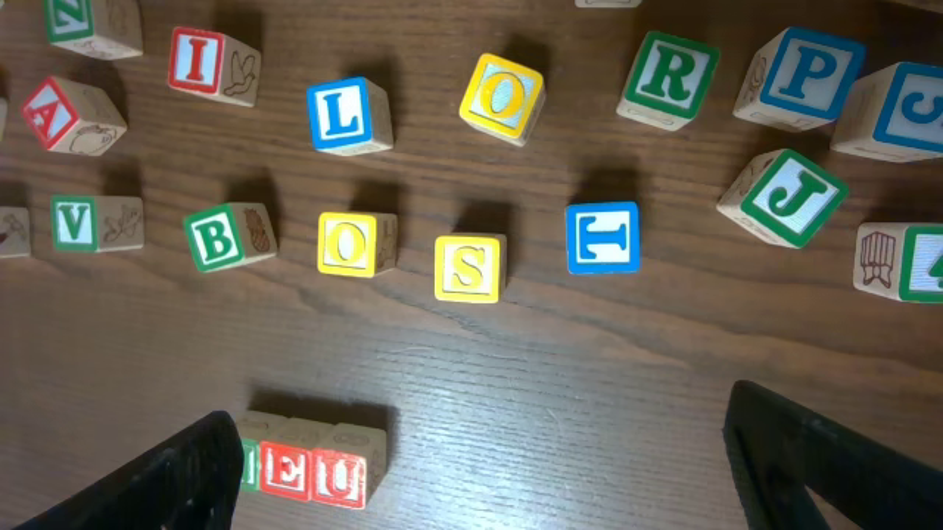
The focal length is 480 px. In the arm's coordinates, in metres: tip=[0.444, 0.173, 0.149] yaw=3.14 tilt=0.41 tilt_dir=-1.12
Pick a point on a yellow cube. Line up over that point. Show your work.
Yellow cube: at (469, 252)
Spot straight below the gripper: (525, 313)
Gap right in the image: about -0.024 m
Gap up in the image: about 0.032 m
Image right, in the arm's axes = (cos(yaw), sin(yaw)) = (cos(3.14), sin(3.14)) = (-1.000, 0.002)
Image up, in the arm's axes = (-sin(yaw), cos(yaw)) = (-0.002, -1.000)
Move = gap right * image right + gap up * image up = -0.024 * (-1.000, 0.002) + 0.032 * (-0.002, -1.000) = (0.024, -0.032) m
New position = tip + move = (0.444, 0.173) + (0.024, -0.032) = (0.468, 0.141) m
Distance to move = sqrt(0.024^2 + (-0.032)^2) = 0.040 m
Lined up before moving (within 0.02 m)? 0.040 >= 0.02, so no
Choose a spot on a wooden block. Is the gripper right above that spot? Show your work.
Wooden block: at (784, 198)
Spot straight below the gripper: (525, 313)
Gap right in the image: about 0.106 m
Gap up in the image: about 0.056 m
Image right, in the arm's axes = (cos(yaw), sin(yaw)) = (cos(3.14), sin(3.14)) = (-1.000, 0.002)
Image up, in the arm's axes = (-sin(yaw), cos(yaw)) = (-0.002, -1.000)
Move = gap right * image right + gap up * image up = 0.106 * (-1.000, 0.002) + 0.056 * (-0.002, -1.000) = (-0.106, -0.056) m
New position = tip + move = (0.444, 0.173) + (-0.106, -0.056) = (0.338, 0.117) m
Distance to move = sqrt((-0.106)^2 + (-0.056)^2) = 0.120 m
Lined up (within 0.02 m)? 0.120 >= 0.02, so no
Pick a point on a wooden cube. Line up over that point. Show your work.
Wooden cube: at (69, 112)
Spot straight below the gripper: (525, 313)
Gap right in the image: about -0.241 m
Gap up in the image: about 0.106 m
Image right, in the arm's axes = (cos(yaw), sin(yaw)) = (cos(3.14), sin(3.14)) = (-1.000, 0.002)
Image up, in the arm's axes = (-sin(yaw), cos(yaw)) = (-0.002, -1.000)
Move = gap right * image right + gap up * image up = -0.241 * (-1.000, 0.002) + 0.106 * (-0.002, -1.000) = (0.241, -0.106) m
New position = tip + move = (0.444, 0.173) + (0.241, -0.106) = (0.685, 0.067) m
Distance to move = sqrt(0.241^2 + (-0.106)^2) = 0.263 m
Lined up before moving (within 0.02 m)? 0.263 >= 0.02, so no
